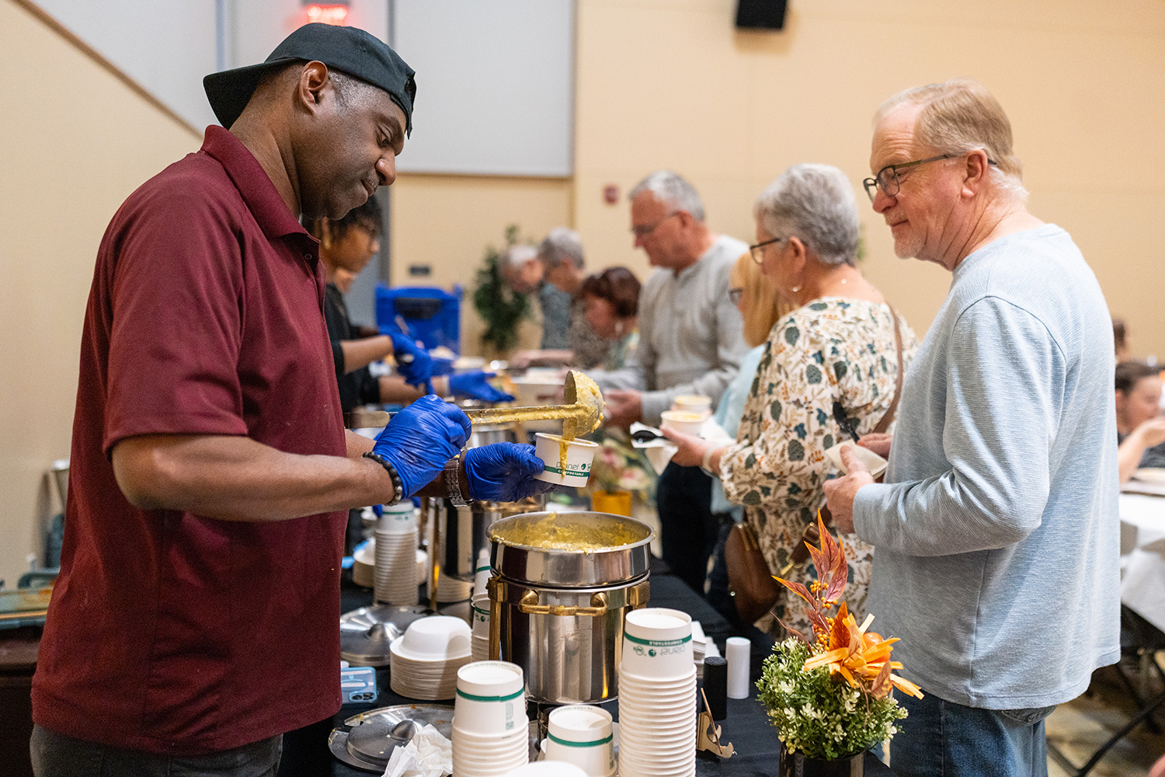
### Using depth, how far is the blue plastic crate at pixel x=422, y=314 from the blue nitrile glove at pixel x=423, y=440?
a: 5.7 feet b: 23.5 feet c: 2.8 feet d: 11.5 feet
d

### What's the z-distance of the white paper cup at pixel x=489, y=698 from the camera?
a: 4.1 feet b: 9.0 feet c: 1.9 feet
a

### Tell me the distance between the camera and the blue plastic crate at pixel x=422, y=314.
a: 2.2 feet b: 8.3 feet c: 15.9 feet d: 4.3 feet
c

### Distance from camera to the ladle at pixel x=570, y=411: does it exceed 3.2 feet?
a: No b: Yes
b

### What depth does the camera see the spot at pixel x=341, y=257 at?
a: 9.3 feet b: 5.9 feet
a

